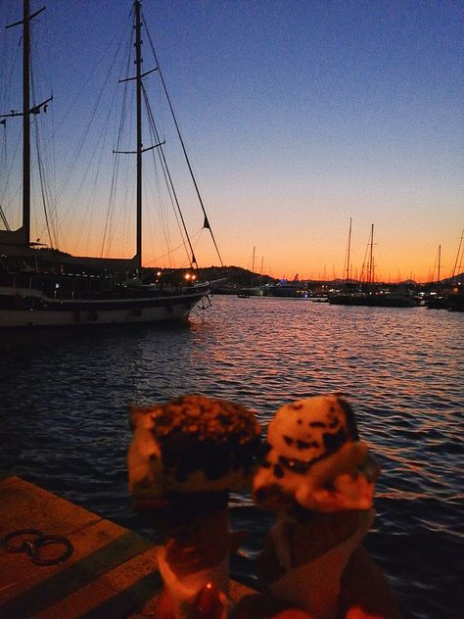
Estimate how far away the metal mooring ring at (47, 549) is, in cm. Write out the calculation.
Endpoints: (24, 550), (74, 550)
True size ≈ 37.9 cm
Apparent size = 74 − 24 = 50 px
Focal length ≈ 470 px
Distance = focal length × true size / apparent size = 470 × 37.9 / 50 = 356.3 cm
